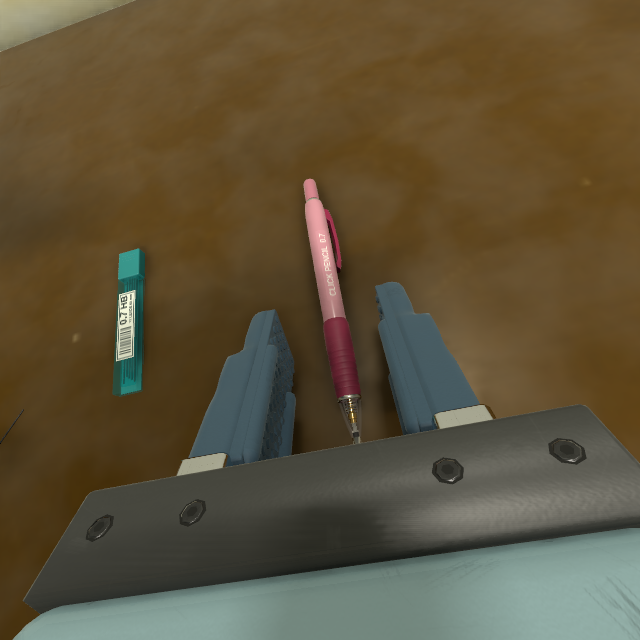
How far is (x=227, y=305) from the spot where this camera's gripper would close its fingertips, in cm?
6.6

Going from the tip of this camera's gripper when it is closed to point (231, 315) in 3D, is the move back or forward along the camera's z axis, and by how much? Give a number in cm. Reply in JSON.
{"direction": "forward", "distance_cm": 3.4}

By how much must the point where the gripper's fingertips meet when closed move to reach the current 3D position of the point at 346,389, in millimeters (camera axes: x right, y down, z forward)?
(6, 26, -4)

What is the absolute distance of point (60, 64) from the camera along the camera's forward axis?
0.317 meters

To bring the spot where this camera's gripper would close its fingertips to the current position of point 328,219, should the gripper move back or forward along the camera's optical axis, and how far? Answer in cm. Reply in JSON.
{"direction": "forward", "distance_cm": 3.9}

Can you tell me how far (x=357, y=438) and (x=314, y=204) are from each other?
0.119 metres

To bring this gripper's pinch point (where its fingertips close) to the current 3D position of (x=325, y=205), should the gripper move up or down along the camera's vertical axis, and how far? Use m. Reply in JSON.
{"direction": "up", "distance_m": 0.066}

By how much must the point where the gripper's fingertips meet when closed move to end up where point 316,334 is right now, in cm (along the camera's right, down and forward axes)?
(-0.7, 0.5, 2.1)

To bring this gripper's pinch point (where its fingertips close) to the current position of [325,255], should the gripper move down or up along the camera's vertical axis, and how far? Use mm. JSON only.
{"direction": "up", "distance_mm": 34}

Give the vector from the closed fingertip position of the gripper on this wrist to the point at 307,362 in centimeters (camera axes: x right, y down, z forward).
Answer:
(-1.1, 1.7, 1.6)

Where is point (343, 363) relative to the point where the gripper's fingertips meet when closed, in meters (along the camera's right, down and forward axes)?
(0.005, 0.016, 0.000)

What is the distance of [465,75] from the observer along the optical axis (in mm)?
218

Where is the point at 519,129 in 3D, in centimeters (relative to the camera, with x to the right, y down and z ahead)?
(10.8, -10.3, 19.6)

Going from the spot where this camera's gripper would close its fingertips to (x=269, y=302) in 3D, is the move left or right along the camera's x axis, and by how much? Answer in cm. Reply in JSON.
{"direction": "left", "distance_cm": 3.1}

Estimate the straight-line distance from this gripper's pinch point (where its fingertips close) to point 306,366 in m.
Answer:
0.027

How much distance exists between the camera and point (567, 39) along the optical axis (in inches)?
8.38

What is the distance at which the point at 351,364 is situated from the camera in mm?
154

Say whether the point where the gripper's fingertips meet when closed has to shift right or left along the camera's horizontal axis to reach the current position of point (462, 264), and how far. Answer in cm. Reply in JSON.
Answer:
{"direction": "right", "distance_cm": 6.3}
